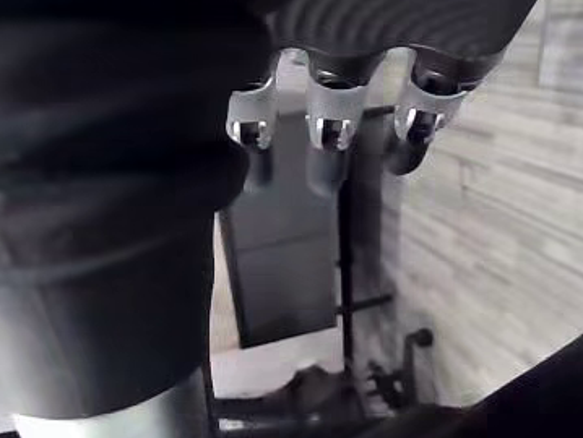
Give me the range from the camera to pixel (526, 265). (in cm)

103cm.

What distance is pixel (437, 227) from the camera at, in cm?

134cm.

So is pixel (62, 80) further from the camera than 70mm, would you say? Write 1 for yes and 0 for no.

0

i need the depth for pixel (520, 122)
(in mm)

990mm.

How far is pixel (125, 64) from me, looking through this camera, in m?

0.05m.

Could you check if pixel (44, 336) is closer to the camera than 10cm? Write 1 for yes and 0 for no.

1

